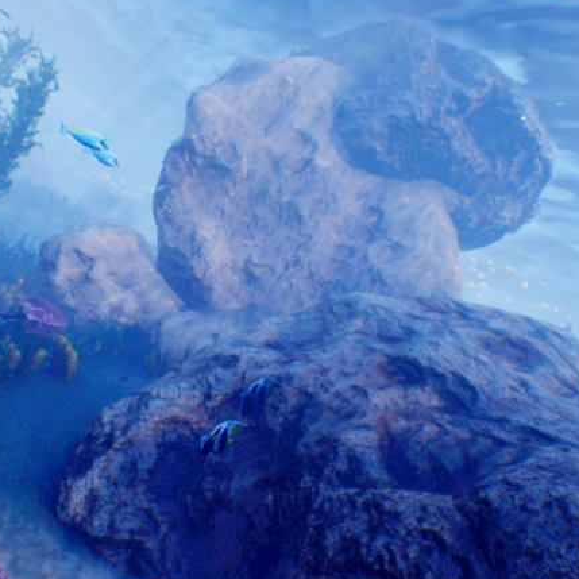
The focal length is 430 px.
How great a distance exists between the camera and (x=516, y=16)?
11.2m

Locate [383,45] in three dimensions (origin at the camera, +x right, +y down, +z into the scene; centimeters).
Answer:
(289, -767, 1353)

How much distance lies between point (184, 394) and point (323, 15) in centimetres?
1417

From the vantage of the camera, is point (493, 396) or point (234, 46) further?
point (234, 46)

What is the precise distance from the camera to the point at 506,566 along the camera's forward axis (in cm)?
339

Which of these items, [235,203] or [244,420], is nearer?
[244,420]

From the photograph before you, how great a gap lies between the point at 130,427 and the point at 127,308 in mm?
4610

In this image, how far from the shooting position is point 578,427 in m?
5.09

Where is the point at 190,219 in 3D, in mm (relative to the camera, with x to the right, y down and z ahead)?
(-2476, -1749, 10413)

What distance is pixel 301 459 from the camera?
4.69 meters

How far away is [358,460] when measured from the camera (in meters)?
4.62

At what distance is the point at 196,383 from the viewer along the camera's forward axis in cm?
584

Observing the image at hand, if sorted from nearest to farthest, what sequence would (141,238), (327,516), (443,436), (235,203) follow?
(327,516)
(443,436)
(141,238)
(235,203)

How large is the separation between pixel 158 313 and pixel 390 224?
6.85m

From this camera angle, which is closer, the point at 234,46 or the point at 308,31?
the point at 308,31

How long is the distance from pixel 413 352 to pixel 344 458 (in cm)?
246

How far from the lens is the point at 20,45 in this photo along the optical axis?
10.8 m

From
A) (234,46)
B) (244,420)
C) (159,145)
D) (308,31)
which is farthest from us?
(159,145)

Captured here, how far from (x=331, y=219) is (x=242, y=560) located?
8.96 metres

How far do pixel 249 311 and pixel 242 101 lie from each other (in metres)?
5.63

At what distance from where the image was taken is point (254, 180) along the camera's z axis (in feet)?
37.6

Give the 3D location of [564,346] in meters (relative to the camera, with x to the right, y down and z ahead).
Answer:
(4.17, 0.85, 7.15)

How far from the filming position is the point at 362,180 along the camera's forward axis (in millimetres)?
12681
